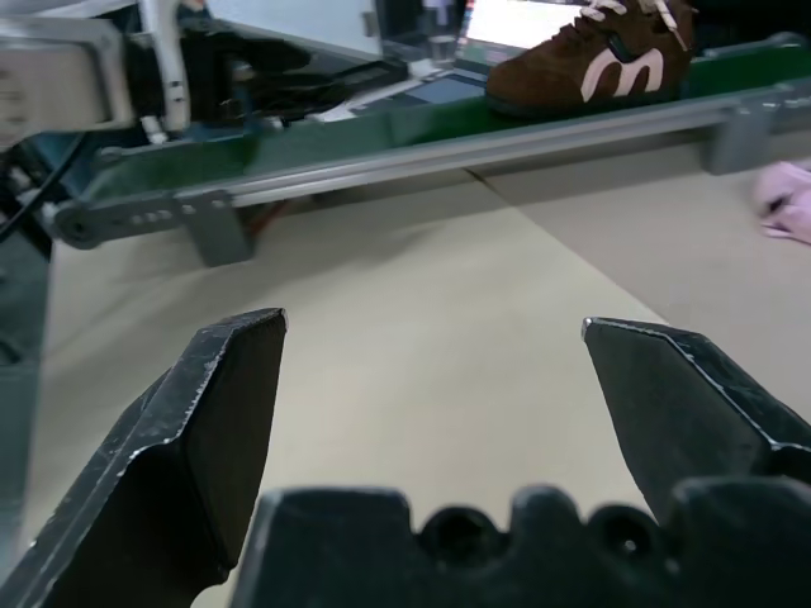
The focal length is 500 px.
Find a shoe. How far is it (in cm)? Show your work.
Pixel: (624, 56)
Edges: (493, 68), (692, 45)
Size in pixels = sqrt((692 - 493)**2 + (68 - 45)**2) = 200 px
True size ~ 15.2 cm
Distance from the camera = focal length * true size / size in pixels = 500 * 15.2 / 200 = 38.0 cm
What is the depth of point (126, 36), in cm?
30.8
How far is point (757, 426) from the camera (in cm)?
6.0
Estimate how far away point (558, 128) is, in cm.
37.7
